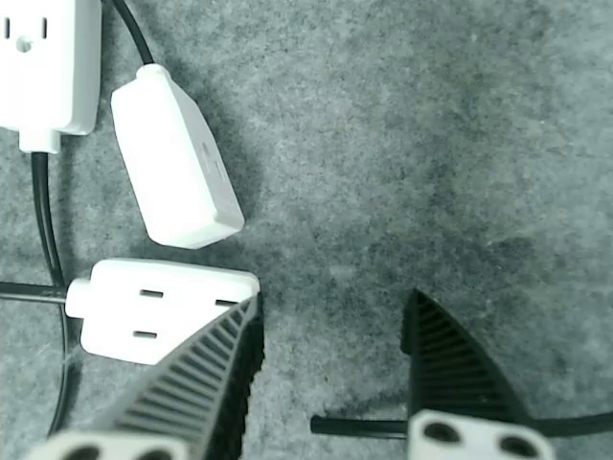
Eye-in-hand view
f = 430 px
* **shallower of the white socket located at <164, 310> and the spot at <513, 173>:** The white socket located at <164, 310>.
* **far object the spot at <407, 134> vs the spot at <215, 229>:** The spot at <407, 134>.
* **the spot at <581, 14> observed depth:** 15.0 cm.
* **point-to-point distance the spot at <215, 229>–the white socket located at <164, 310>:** 2.8 cm.
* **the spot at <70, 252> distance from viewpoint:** 15.1 cm.
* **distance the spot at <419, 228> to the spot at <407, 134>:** 3.3 cm.
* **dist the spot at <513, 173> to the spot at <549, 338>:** 5.7 cm.
